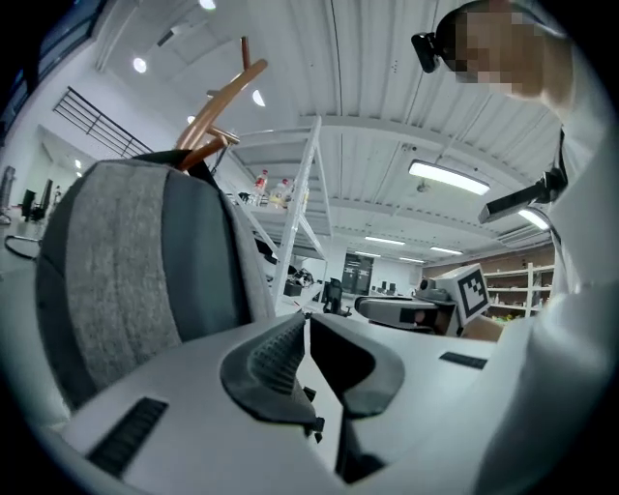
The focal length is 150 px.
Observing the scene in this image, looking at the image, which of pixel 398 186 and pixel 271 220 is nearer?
pixel 271 220

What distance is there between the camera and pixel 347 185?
8.948ft

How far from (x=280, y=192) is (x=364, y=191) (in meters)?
2.65

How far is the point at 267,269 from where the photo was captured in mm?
1114

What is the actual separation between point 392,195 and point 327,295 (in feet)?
8.20

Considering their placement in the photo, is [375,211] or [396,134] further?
[375,211]

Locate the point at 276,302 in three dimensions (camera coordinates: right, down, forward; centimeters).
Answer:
(-11.5, 19.9, 48.1)

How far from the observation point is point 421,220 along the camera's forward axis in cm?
303.0

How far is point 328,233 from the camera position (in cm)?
238.5

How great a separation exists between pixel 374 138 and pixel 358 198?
5.462ft

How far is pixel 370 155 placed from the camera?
1830 millimetres

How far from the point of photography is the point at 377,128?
121.9 cm

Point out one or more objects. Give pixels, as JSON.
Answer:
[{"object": "bag", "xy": [135, 271]}, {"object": "rack", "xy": [218, 101]}]

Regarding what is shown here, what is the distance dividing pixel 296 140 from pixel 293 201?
40.0 cm

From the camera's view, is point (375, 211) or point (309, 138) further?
point (375, 211)

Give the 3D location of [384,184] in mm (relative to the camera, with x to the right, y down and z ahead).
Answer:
(1376, -1117, 2394)

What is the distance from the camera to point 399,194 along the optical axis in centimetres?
255.2

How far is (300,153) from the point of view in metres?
0.77
